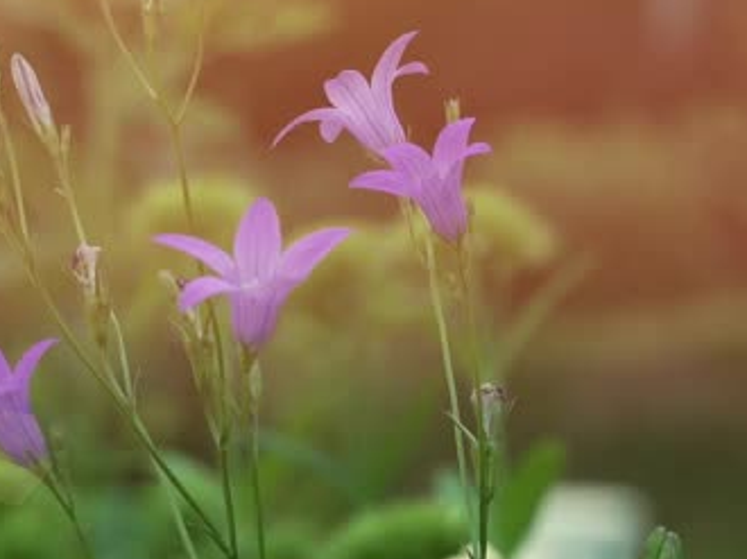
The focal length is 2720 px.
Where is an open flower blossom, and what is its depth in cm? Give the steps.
Pixel: (254, 270)
Edges: (177, 299), (349, 231)
Size in the image = √((349 − 177)² + (299 − 231)²) = 185 px
Physical size ≈ 3.2 cm
Depth = focal length × physical size / size in the image = 2720 × 3.2 / 185 = 47.0 cm
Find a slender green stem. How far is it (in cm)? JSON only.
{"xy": [483, 444], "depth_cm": 46.9}
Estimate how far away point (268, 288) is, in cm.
46.8
